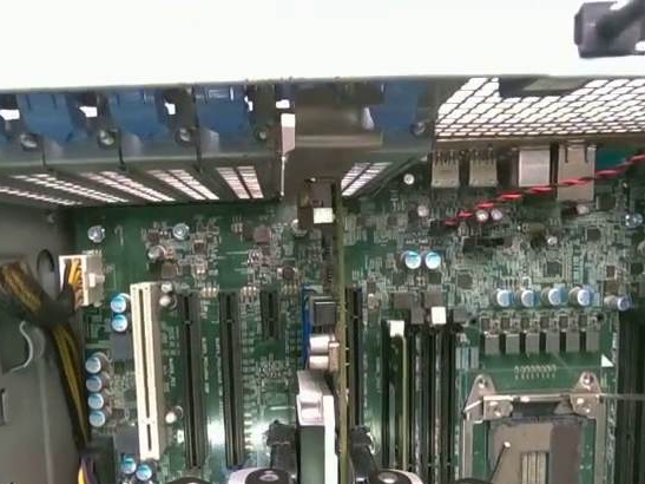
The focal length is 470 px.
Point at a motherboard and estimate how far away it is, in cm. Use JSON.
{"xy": [476, 319], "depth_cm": 23.6}
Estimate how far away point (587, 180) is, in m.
0.169
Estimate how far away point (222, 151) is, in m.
0.123
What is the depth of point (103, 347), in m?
0.233
